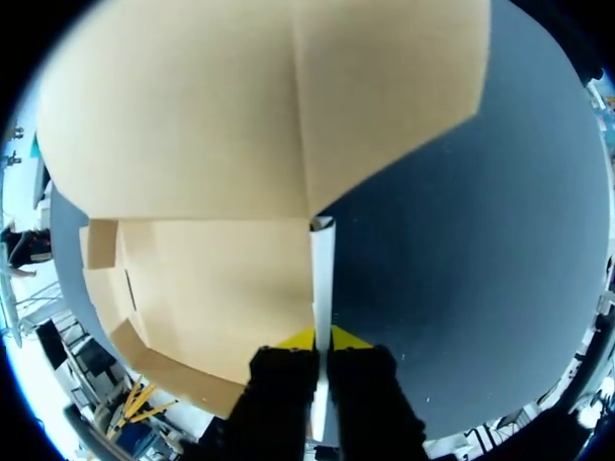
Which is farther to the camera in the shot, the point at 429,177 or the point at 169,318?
the point at 169,318

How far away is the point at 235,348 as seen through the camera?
4.99 inches

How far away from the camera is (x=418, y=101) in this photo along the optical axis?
0.298 feet

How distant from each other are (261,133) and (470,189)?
127 mm

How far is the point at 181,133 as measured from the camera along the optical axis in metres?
0.117

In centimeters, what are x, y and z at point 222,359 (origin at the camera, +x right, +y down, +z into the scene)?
(-6.7, 9.7, 13.1)

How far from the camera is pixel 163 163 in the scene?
12.1 centimetres

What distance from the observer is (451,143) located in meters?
0.099

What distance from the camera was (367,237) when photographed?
11.2 cm

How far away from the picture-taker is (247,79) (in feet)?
0.350

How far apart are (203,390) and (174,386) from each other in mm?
29

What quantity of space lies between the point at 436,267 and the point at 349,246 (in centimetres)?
5.4

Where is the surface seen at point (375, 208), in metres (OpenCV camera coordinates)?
(0.037, -0.012, 0.110)

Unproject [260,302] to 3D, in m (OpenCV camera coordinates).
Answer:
(-0.028, 0.043, 0.119)

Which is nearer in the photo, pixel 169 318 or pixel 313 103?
pixel 313 103

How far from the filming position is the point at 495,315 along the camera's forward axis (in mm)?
100

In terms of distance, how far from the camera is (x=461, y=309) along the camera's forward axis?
0.105 metres

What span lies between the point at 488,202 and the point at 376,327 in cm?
10.7

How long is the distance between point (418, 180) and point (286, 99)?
0.087 meters

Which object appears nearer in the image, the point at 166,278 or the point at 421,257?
the point at 421,257

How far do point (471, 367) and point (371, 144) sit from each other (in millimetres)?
183
